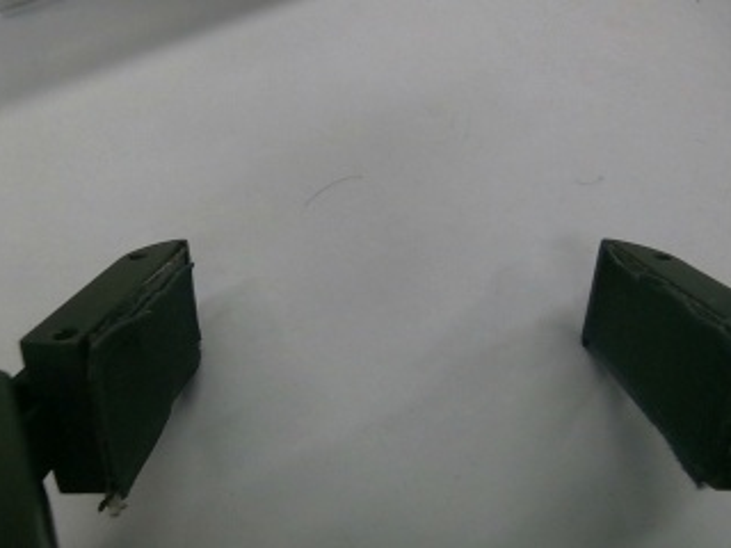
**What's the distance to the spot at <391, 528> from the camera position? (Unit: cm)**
I'd estimate 8.8 centimetres.

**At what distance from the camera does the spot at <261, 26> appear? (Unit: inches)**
It's roughly 5.7 inches from the lens.

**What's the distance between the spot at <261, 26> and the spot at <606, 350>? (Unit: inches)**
It's about 5.0 inches.

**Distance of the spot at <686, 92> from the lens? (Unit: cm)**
It's 13.4 centimetres away.

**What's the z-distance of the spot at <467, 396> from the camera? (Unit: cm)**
Its depth is about 9.8 centimetres.

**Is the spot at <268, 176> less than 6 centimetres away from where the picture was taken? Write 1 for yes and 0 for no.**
0

